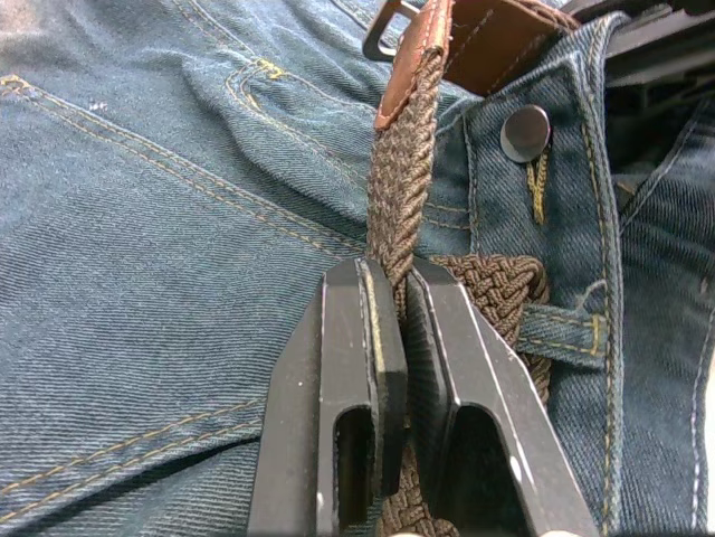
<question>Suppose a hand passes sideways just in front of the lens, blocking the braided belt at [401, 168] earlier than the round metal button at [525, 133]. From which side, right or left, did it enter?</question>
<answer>left</answer>
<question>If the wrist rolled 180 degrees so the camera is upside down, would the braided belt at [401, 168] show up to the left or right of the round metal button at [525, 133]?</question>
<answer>right</answer>
